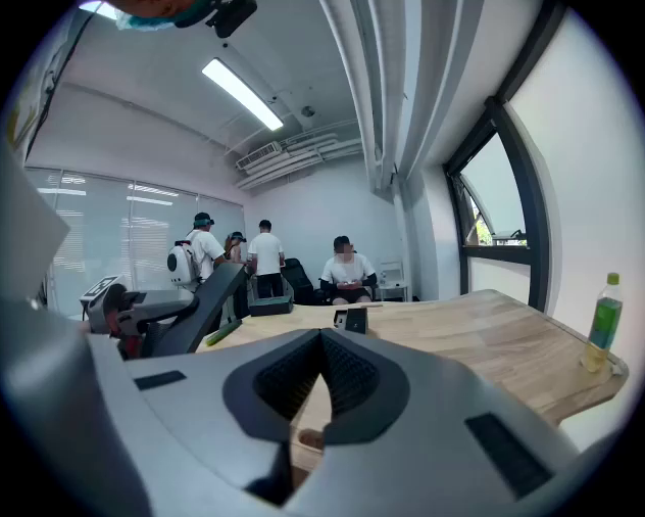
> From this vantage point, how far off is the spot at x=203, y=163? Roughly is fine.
It's 2.2 metres away.
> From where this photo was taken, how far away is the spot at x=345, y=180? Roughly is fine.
About 2.6 metres from the camera.
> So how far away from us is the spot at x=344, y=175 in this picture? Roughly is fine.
Somewhere near 2.6 metres.
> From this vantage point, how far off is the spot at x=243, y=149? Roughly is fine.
That's 2.6 metres.
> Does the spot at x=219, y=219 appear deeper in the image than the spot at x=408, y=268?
Yes
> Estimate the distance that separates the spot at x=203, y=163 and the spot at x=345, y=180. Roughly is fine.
~2.8 metres
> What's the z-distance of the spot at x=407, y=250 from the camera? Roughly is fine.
About 2.0 metres from the camera.
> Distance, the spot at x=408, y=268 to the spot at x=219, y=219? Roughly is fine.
My estimate is 3.5 metres.
